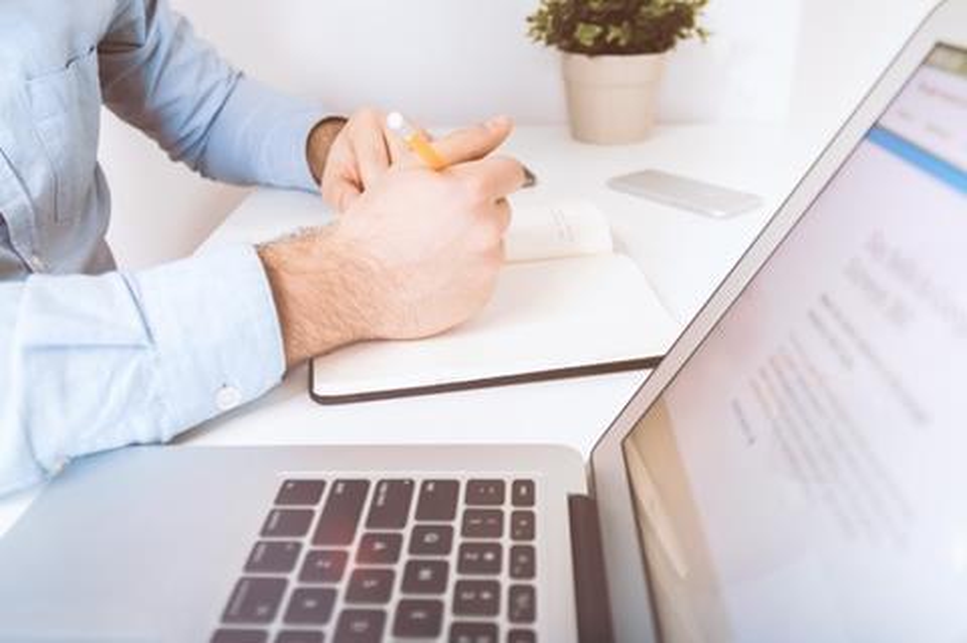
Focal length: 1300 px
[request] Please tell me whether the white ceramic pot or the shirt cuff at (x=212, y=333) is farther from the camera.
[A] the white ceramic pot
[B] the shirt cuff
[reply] [A]
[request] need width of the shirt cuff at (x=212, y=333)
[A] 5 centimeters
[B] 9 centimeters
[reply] [B]
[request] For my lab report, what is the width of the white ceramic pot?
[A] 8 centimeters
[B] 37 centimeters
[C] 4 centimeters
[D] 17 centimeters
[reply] [A]
